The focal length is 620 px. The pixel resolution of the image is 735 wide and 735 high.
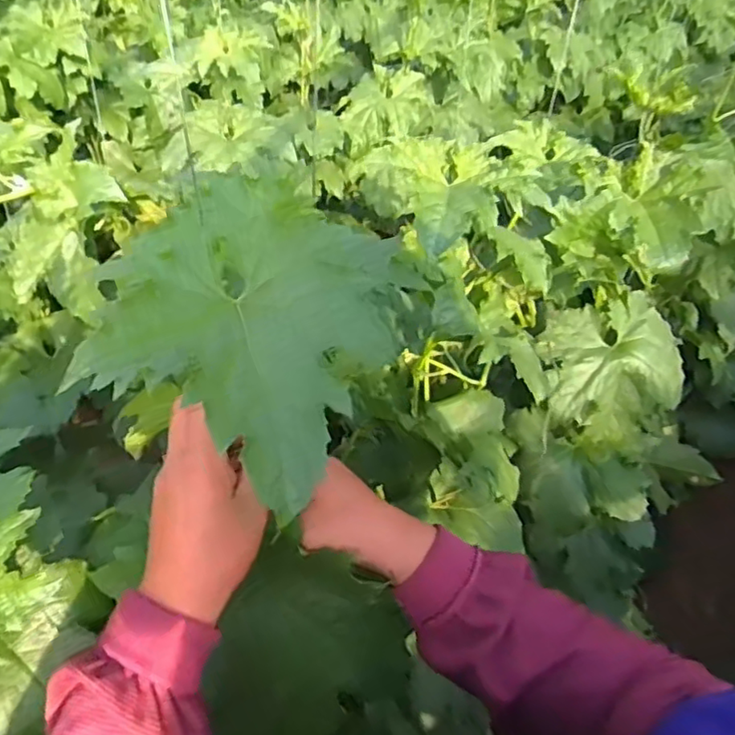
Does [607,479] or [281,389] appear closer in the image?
[281,389]

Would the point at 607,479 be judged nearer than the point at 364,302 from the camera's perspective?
No

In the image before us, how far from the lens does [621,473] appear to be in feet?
3.188

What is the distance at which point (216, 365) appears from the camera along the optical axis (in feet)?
1.092

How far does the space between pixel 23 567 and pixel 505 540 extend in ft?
2.021

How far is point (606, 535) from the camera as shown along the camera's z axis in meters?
1.000

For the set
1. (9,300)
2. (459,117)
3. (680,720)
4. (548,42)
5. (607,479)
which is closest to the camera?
(680,720)

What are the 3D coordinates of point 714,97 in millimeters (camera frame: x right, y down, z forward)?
(580, -455, 1076)

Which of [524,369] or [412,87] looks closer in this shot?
[524,369]

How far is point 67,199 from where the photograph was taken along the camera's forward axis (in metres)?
0.788

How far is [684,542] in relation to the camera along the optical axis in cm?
170.6

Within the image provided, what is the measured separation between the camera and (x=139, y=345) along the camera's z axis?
31.3cm

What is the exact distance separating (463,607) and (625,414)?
0.607 meters

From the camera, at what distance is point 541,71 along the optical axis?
144.8cm

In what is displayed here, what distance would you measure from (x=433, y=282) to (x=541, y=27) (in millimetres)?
1118

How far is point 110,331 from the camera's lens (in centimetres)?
31.0

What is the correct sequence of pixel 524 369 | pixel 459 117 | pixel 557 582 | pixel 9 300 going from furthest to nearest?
pixel 459 117
pixel 557 582
pixel 9 300
pixel 524 369

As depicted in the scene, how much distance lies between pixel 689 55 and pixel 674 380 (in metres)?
1.507

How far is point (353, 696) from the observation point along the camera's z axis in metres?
0.481

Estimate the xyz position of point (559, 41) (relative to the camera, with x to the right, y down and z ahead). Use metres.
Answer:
(0.420, -0.719, 1.376)

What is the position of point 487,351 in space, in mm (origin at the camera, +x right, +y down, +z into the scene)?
(110, -16, 593)

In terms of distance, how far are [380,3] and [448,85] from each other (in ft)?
3.162

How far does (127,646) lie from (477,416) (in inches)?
21.94
